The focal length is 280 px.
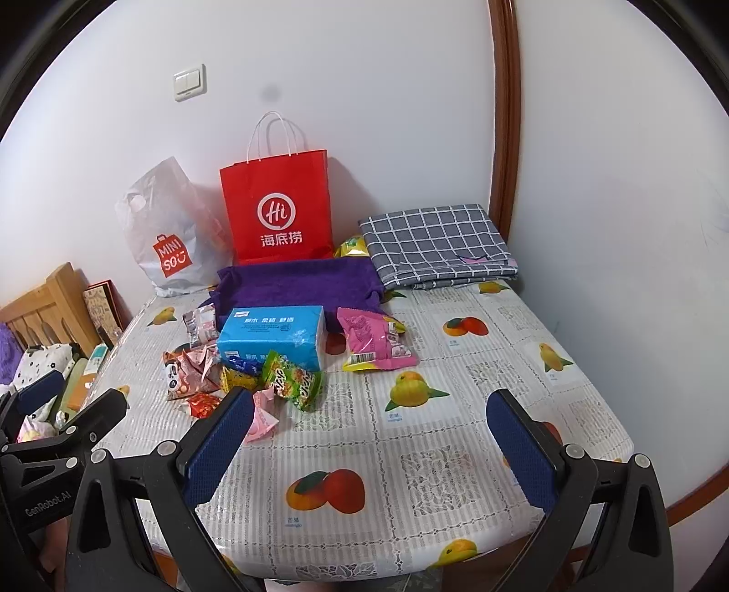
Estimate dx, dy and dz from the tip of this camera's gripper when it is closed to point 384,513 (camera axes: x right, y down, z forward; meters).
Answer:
(0.013, 0.169, 0.100)

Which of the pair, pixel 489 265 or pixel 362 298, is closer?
pixel 362 298

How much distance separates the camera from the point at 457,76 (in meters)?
0.502

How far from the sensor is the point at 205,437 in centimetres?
7.0

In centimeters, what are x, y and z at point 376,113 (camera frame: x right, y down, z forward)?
(1.4, -47.0, 55.3)

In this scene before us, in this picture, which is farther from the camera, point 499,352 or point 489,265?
point 489,265

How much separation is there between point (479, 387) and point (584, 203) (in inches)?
17.43

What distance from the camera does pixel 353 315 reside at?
41.3 cm

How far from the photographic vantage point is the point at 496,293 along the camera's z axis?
55.5 centimetres

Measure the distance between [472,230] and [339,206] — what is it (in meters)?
0.347

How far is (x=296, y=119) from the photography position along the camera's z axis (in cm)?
53.4

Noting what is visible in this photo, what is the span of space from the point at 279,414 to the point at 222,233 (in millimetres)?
482

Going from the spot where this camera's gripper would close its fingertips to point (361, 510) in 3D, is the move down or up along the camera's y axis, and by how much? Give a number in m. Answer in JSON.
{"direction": "down", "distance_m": 0.167}

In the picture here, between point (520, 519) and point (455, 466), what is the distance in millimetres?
102

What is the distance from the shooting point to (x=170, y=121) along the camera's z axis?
0.451 meters

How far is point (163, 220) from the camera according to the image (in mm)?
457

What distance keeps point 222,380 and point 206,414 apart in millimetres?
51

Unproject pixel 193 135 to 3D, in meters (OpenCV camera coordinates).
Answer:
(-0.439, -0.435, 0.493)

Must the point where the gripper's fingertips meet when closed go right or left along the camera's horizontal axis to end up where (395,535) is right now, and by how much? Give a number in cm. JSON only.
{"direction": "right", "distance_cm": 2.3}

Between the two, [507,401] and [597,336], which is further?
[597,336]

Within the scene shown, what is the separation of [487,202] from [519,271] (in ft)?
0.722

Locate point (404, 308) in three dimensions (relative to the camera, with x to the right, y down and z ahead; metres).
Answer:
(0.064, -0.003, 0.517)

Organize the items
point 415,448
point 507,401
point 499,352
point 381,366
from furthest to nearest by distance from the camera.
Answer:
point 499,352 > point 381,366 > point 415,448 > point 507,401

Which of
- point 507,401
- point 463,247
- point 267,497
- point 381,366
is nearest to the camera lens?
point 507,401

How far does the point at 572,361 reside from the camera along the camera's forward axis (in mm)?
383

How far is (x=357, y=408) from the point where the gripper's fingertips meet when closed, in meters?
0.229

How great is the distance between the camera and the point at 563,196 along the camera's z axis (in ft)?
1.579
